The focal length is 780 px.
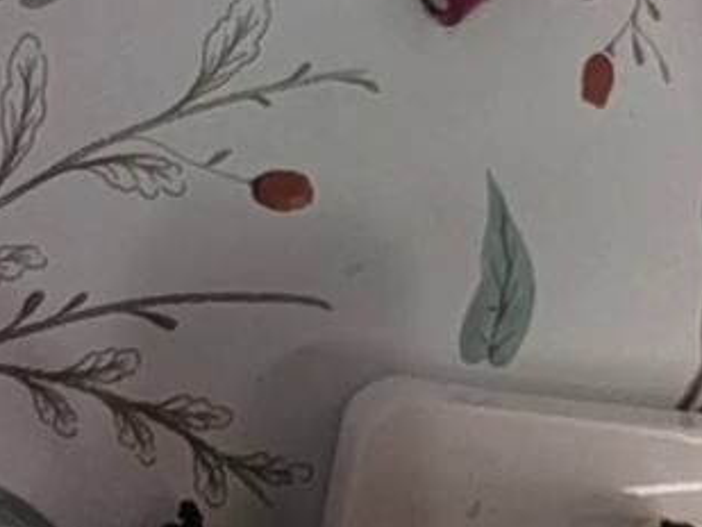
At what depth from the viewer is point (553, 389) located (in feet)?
0.363

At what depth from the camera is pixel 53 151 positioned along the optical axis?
98 millimetres

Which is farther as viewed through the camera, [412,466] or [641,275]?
[641,275]

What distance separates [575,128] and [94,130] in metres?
0.068

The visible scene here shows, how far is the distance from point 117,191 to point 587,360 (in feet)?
0.233

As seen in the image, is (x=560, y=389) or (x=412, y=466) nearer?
(x=412, y=466)

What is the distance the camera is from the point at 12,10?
95mm

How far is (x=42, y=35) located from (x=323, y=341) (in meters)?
0.057

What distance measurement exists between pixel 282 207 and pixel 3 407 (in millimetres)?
48

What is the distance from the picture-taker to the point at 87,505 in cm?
10.1

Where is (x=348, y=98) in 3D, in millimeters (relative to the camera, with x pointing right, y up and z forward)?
(0, 22, 103)

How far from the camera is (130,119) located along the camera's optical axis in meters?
0.099

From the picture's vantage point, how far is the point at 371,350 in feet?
0.348

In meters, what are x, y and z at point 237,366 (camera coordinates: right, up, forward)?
(-0.015, -0.014, 0.103)

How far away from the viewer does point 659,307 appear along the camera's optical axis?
0.113 m

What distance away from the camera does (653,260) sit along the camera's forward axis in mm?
112

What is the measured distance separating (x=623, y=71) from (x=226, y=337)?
70 millimetres

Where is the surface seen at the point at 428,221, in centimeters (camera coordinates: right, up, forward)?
(1.1, 0.6, 10.6)

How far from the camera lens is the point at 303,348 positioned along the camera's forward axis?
10.5 centimetres
